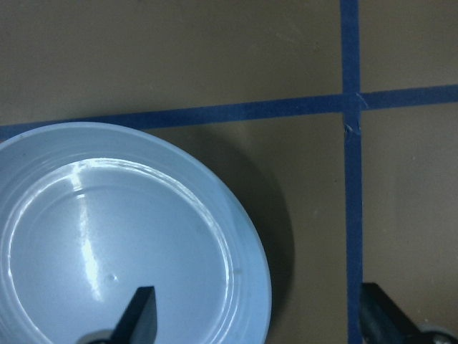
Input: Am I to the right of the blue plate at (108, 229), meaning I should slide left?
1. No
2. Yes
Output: 2
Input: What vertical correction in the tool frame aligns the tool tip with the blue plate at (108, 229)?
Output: Up 1.7 centimetres
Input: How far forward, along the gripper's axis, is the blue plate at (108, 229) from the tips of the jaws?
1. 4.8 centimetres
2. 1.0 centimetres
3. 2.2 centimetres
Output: 1
